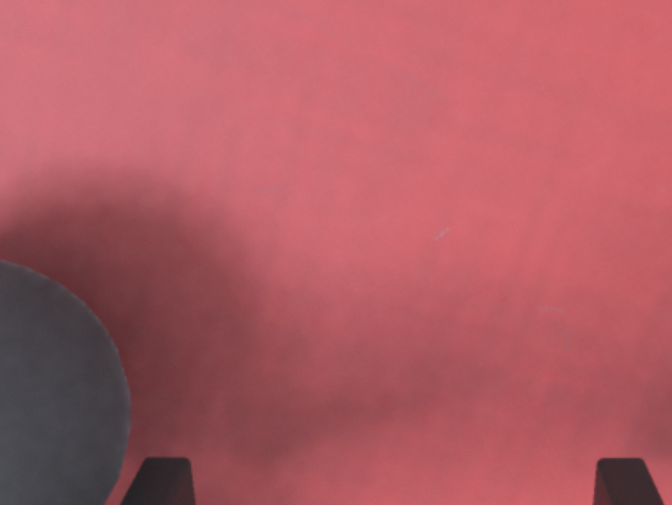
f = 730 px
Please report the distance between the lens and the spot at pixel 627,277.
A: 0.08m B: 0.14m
B
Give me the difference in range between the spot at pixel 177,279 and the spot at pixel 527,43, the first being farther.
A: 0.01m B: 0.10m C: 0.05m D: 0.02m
D
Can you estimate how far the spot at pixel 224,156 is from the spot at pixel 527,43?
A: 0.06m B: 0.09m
A
